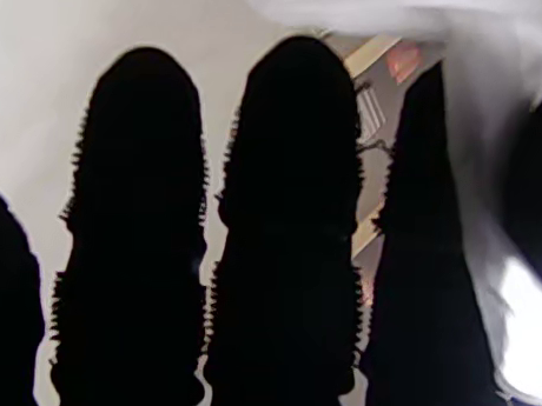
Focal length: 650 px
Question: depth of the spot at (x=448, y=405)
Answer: about 90 mm

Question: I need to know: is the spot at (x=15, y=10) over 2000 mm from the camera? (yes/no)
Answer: no

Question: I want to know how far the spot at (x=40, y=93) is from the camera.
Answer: about 666 mm

